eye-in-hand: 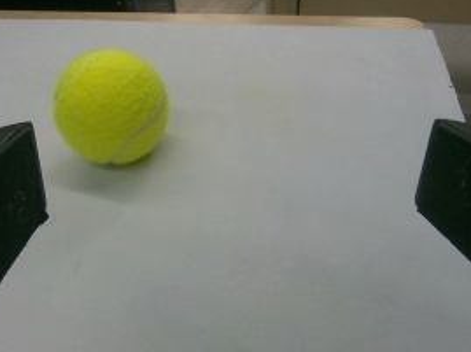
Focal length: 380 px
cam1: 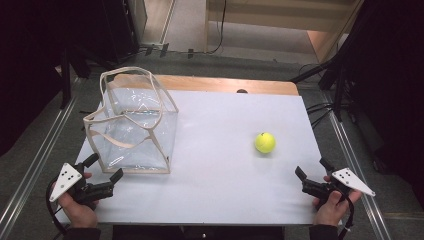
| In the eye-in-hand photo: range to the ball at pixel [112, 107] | 0.192 meters. |
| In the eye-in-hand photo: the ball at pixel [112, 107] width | 0.061 meters. |
